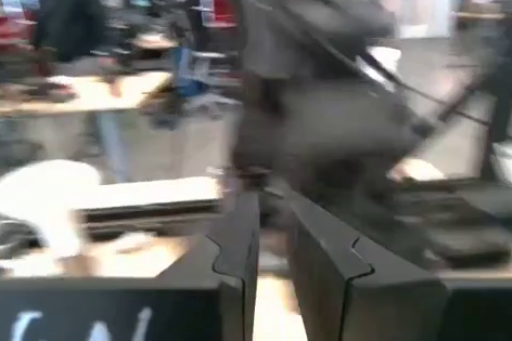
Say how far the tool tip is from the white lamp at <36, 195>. 326 millimeters.
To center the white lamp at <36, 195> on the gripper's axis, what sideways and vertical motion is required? Left: 217 millimeters, then down: 108 millimeters.
